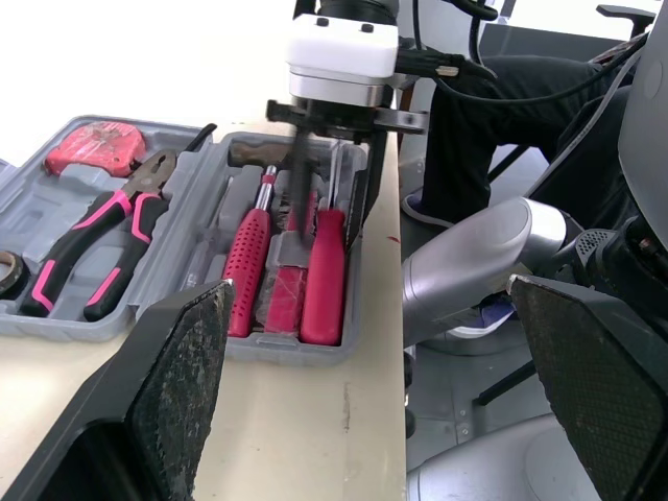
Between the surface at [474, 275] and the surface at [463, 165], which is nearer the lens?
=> The surface at [474, 275]
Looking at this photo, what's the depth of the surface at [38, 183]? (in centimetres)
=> 27.8 cm
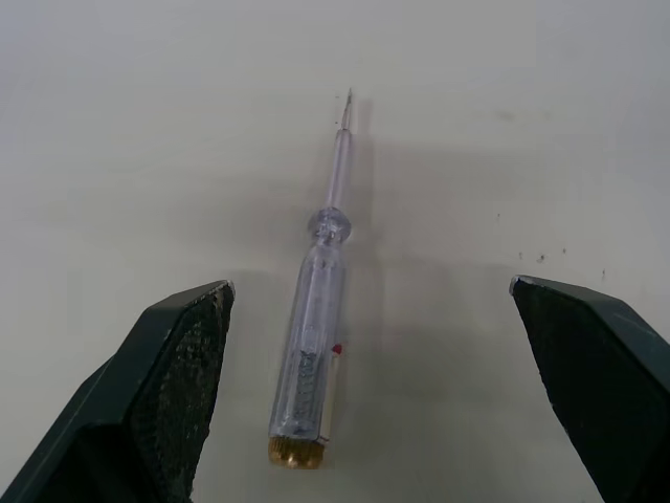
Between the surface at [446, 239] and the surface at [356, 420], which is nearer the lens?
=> The surface at [356, 420]
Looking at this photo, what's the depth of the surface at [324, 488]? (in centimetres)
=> 9.0 cm
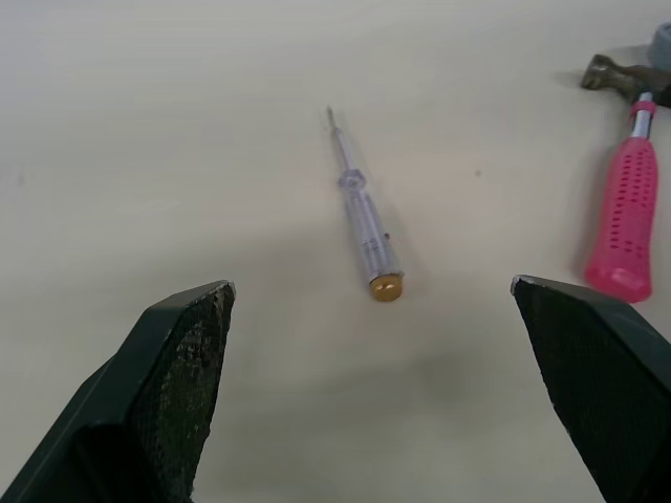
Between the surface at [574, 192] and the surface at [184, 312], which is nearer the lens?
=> The surface at [184, 312]
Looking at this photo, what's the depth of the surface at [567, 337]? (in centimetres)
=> 7.9 cm
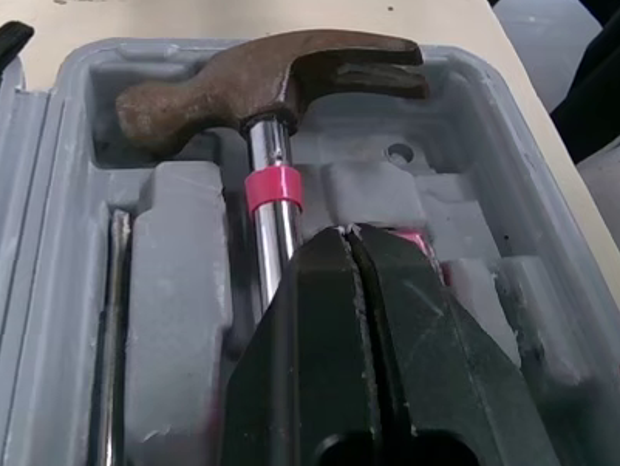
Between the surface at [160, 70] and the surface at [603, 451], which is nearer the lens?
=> The surface at [603, 451]
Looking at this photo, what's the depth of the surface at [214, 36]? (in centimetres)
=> 18.7 cm
